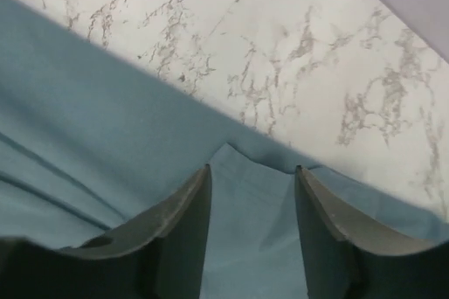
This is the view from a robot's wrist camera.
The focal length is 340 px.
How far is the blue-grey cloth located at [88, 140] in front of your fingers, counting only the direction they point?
8.2 centimetres
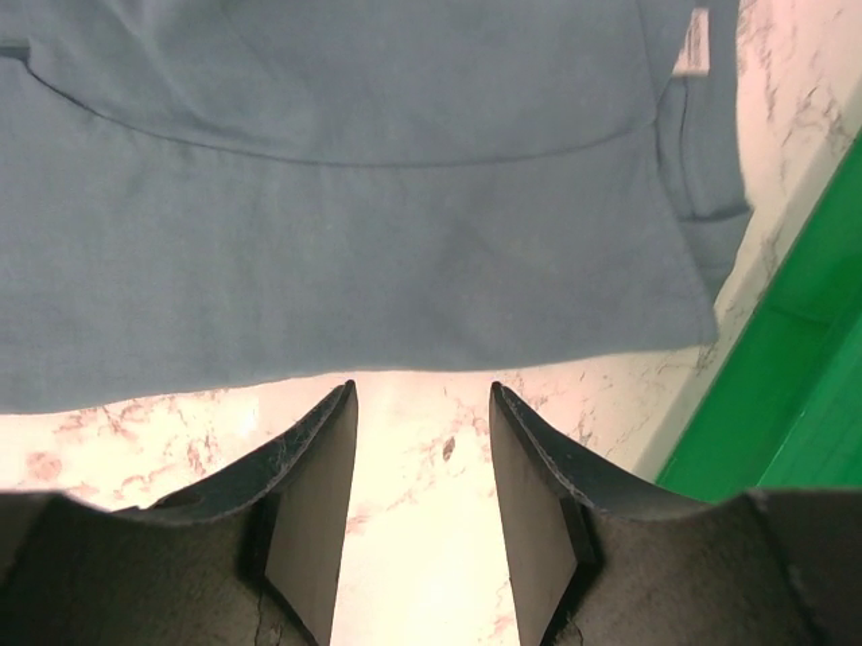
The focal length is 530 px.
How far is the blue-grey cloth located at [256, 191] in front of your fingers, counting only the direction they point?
9.2 centimetres
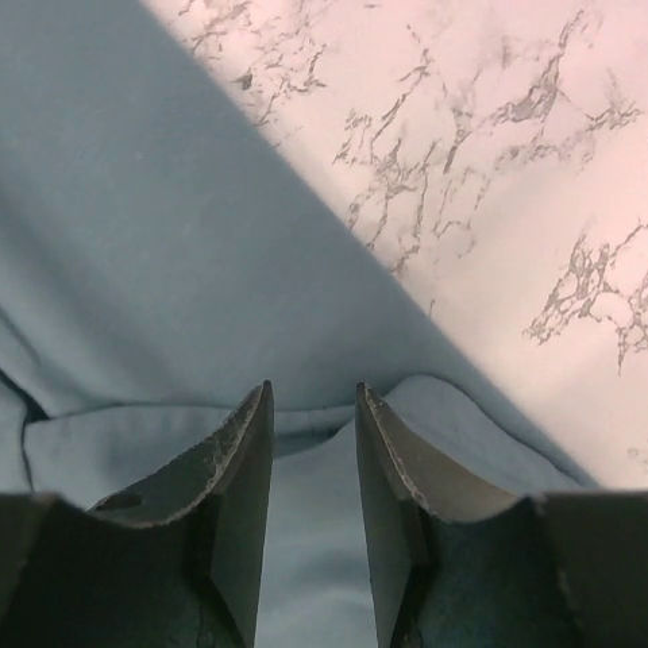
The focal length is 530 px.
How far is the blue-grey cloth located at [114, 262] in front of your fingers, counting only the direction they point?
5.4 centimetres
